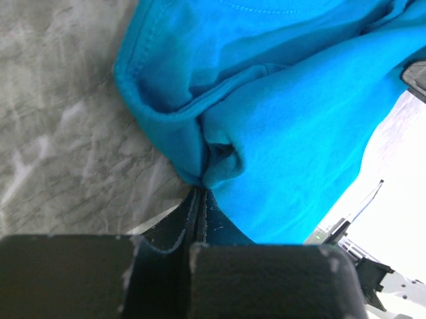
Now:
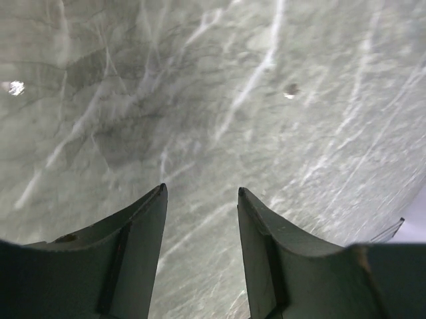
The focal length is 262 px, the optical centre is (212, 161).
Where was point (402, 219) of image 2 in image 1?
[381, 181]
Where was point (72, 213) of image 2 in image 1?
out of view
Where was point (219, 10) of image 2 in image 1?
[44, 138]
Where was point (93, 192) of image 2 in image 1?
out of view
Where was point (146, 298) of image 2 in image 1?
on the gripper
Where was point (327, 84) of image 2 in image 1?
hidden
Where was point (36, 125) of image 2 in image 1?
out of view
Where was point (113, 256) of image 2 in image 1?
on the gripper
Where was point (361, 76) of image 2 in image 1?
hidden
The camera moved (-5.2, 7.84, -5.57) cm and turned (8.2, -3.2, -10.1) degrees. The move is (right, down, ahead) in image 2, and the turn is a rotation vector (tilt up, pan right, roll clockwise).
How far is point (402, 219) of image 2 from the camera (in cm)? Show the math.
Same point in image 1: (381, 181)
Lens distortion: small
With the camera's turn undone = (381, 181) rotated by (-8.2, 3.2, 10.1) degrees = (398, 254)
Shift in y = 254 - 219 = 35 px
Pixels from centre = 254 - 161 = 93 px
Depth = (focal length × move down - pixels from centre × move ahead) / shift = (262 × 7.84 - 93 × (-5.57)) / 35 = (2054.08 - (-518.01)) / 35 = 2572.09 / 35 = 73.5 cm
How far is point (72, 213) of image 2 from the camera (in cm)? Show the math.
Same point in image 1: out of view, so can't triangulate
Depth by eye ≈ 15.9 cm
